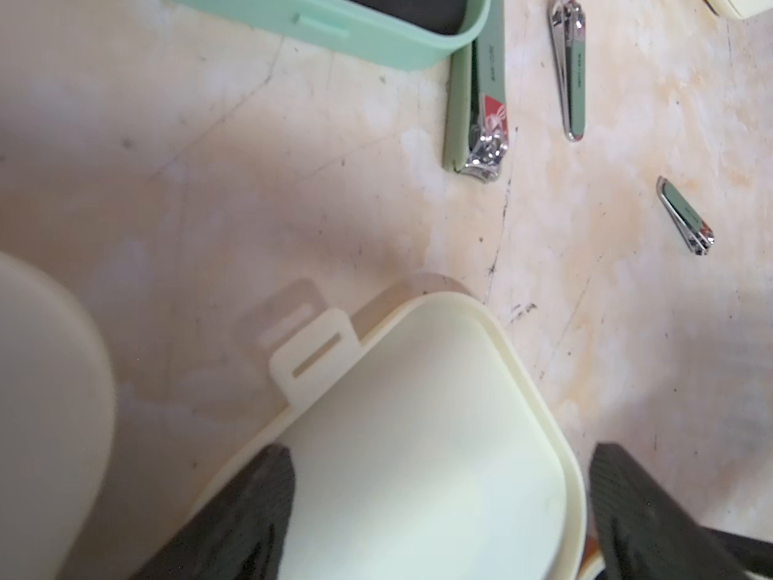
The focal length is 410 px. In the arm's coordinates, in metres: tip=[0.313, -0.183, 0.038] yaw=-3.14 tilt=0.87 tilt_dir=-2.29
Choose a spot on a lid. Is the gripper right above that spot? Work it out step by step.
Lid: at (442, 511)
Going straight down, the gripper lands at: (381, 438)
Offset right in the image ≈ 0.021 m
Offset up in the image ≈ -0.023 m
Image right, in the arm's axes = (cos(yaw), sin(yaw)) = (cos(-3.14), sin(-3.14)) = (-1.000, -0.002)
Image up, in the arm's axes = (-sin(yaw), cos(yaw)) = (0.002, -1.000)
Move = offset right × image right + offset up × image up = 0.021 × (-1.000, -0.002) + (-0.023) × (0.002, -1.000) = (-0.021, 0.023) m
Target = tip + move = (0.313, -0.183) + (-0.021, 0.023) = (0.292, -0.160) m
Distance to move = √((-0.021)² + 0.023²) = 0.031 m
Lined up (within 0.02 m)? 0.031 ≥ 0.02, so no
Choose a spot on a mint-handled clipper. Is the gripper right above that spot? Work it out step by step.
Mint-handled clipper: at (565, 15)
Going straight down, the gripper lands at: (381, 438)
Offset right in the image ≈ 0.080 m
Offset up in the image ≈ 0.147 m
Image right, in the arm's axes = (cos(yaw), sin(yaw)) = (cos(-3.14), sin(-3.14)) = (-1.000, -0.002)
Image up, in the arm's axes = (-sin(yaw), cos(yaw)) = (0.002, -1.000)
Move = offset right × image right + offset up × image up = 0.080 × (-1.000, -0.002) + 0.147 × (0.002, -1.000) = (-0.080, -0.147) m
Target = tip + move = (0.313, -0.183) + (-0.080, -0.147) = (0.233, -0.330) m
Distance to move = √((-0.080)² + (-0.147)²) = 0.167 m
Lined up (within 0.02 m)? 0.167 ≥ 0.02, so no
